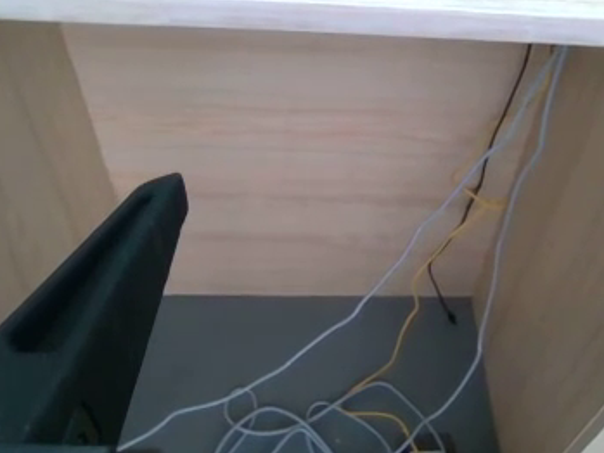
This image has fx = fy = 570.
Q: I wonder if pixel (213, 135) is further away from the camera than pixel (241, 374). Write 1 for yes and 0 for no.
A: 0
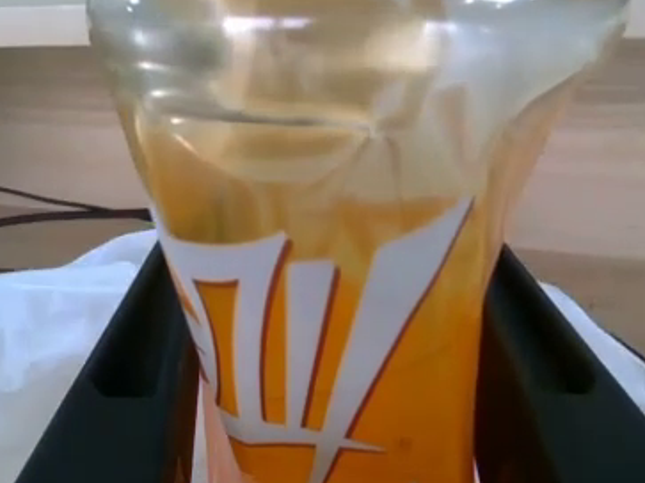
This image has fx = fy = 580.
Q: I wonder if pixel (162, 357) is further away from the camera than pixel (22, 41). Write 1 for yes and 0 for no.
A: 0
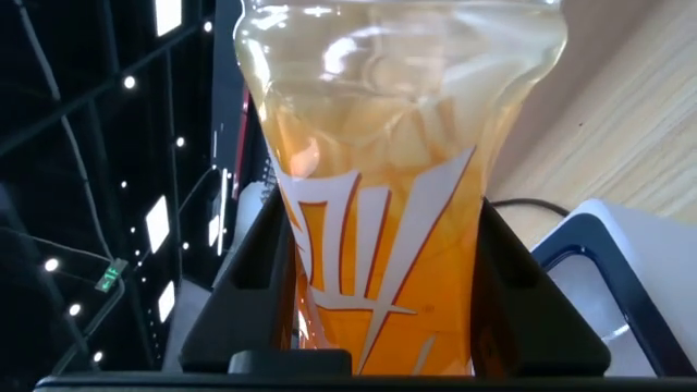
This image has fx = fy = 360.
Q: I wonder if pixel (662, 344) is further away from the camera than pixel (394, 272). Write 1 for yes and 0 for no.
A: 1
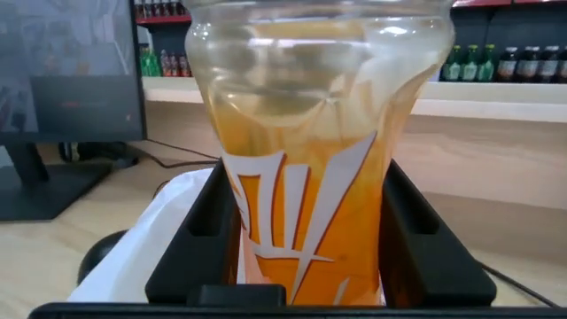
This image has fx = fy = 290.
Q: I wonder if pixel (507, 36) is further away from the camera than pixel (476, 154). Write 1 for yes and 0 for no.
A: 1
